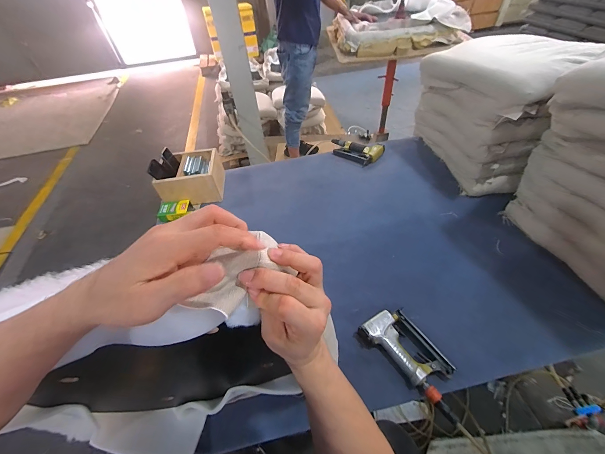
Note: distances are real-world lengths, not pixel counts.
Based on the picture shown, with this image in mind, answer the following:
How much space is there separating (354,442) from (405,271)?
19.92 inches

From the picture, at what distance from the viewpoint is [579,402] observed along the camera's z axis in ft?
3.50

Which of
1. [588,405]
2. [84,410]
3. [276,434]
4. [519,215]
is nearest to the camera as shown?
[84,410]

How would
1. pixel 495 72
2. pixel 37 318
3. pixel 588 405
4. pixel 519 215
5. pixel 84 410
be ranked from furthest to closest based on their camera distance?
pixel 588 405, pixel 519 215, pixel 495 72, pixel 84 410, pixel 37 318

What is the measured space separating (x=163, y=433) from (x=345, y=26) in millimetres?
1797

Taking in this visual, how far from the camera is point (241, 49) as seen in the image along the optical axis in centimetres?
134.2

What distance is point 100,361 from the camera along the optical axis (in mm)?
553

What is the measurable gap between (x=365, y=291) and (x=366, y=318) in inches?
3.24

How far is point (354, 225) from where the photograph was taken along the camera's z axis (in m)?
0.92

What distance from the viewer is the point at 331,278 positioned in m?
0.81

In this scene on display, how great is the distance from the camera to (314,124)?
2405mm

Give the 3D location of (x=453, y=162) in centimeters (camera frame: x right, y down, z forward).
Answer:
(58.8, -25.1, 105.3)

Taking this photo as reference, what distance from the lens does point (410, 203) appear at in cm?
100.1

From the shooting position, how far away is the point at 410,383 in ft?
1.99

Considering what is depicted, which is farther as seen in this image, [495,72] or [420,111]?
[420,111]

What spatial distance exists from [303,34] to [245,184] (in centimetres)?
83.8

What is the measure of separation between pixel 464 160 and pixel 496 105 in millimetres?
227

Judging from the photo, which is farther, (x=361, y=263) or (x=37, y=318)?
(x=361, y=263)

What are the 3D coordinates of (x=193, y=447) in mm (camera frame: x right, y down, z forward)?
(-224, 454, 555)

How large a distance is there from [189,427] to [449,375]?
0.58 metres

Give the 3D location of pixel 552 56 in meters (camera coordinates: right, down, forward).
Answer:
(0.729, -0.499, 0.787)

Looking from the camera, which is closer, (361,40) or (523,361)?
(523,361)

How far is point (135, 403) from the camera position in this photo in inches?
21.82
